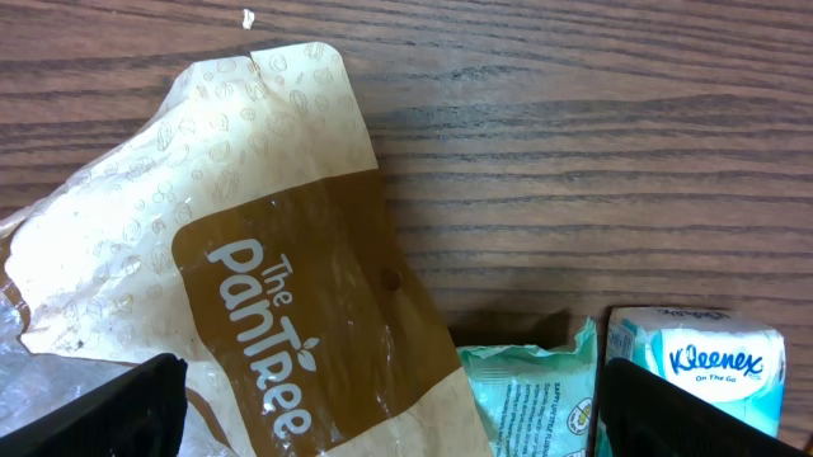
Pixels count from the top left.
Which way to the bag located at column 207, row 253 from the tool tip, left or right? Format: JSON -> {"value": "left"}
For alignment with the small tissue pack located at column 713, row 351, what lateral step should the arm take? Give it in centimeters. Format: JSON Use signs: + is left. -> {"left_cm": -10.4}
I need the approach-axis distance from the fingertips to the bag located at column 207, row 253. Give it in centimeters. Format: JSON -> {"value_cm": 2.2}
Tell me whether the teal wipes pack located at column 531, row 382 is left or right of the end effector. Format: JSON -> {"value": "right"}
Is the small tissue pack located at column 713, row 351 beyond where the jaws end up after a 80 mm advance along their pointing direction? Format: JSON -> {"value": false}
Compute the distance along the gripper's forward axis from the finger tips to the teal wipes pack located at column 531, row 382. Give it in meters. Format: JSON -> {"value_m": 0.026}
